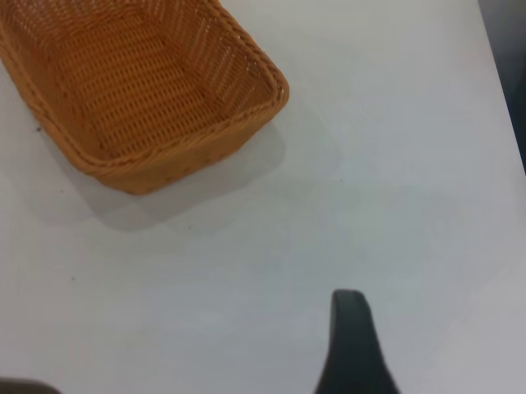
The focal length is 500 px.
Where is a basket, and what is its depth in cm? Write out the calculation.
Pixel: (246, 131)
Edges: (20, 97), (288, 97)
Size in the image = 288 - 20 = 268 px
Real size ≈ 22.1 cm
Depth = focal length × real size / size in the image = 500 × 22.1 / 268 = 41.2 cm
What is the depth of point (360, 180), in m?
0.519
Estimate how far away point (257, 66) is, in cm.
46.6
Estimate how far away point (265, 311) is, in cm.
44.0
